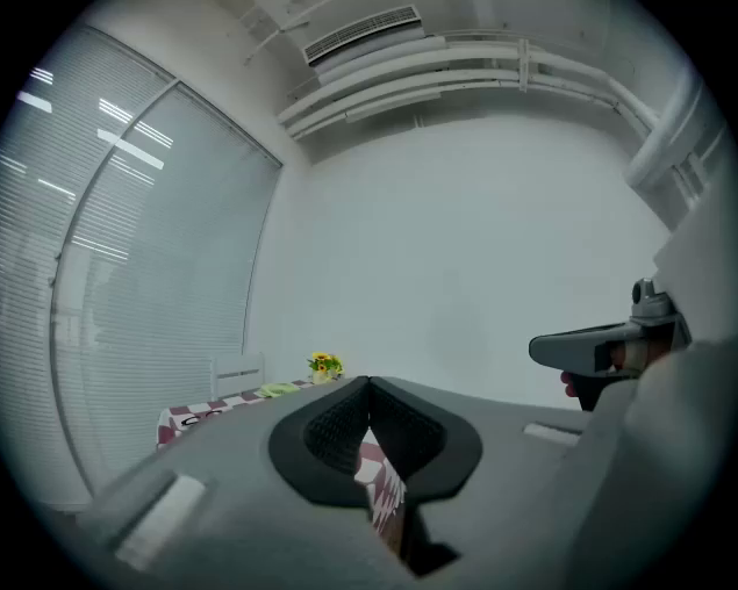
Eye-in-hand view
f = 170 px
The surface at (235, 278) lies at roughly 36.6in from the camera.
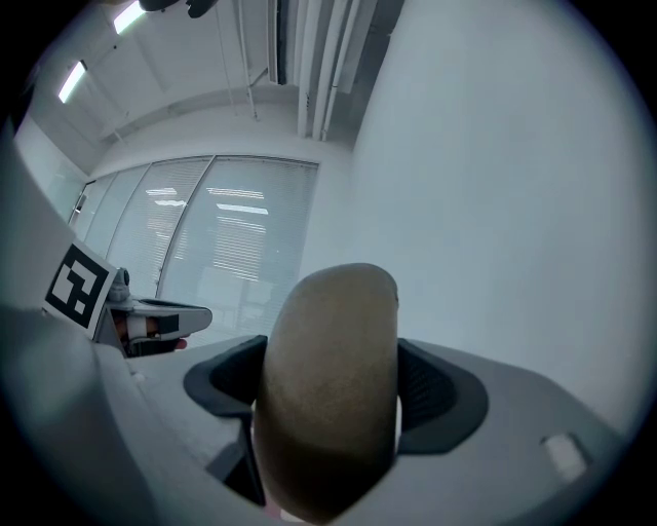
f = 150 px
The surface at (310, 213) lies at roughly 44.1in from the camera.
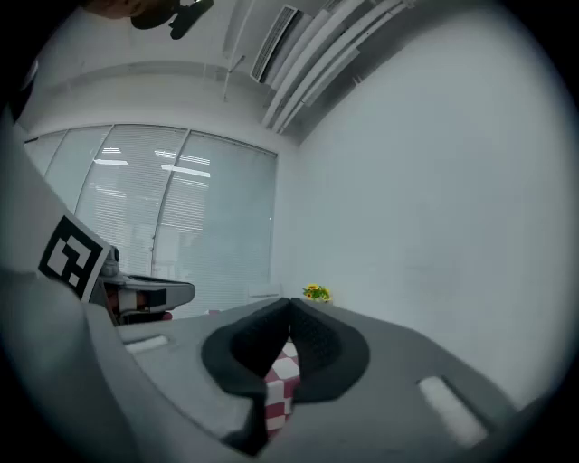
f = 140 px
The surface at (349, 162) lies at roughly 36.4in from the camera.
